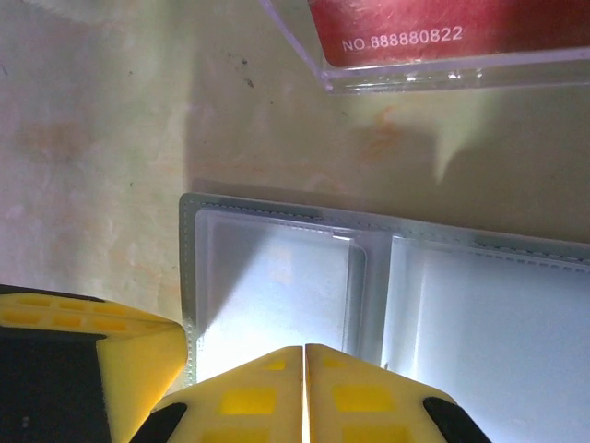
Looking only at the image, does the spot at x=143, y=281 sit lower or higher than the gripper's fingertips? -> Higher.
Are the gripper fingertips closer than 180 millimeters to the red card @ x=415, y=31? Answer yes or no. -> Yes.
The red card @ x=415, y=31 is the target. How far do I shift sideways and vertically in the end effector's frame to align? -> Right 24 millimeters / up 77 millimeters.
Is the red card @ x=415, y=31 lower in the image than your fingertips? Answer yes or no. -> No.
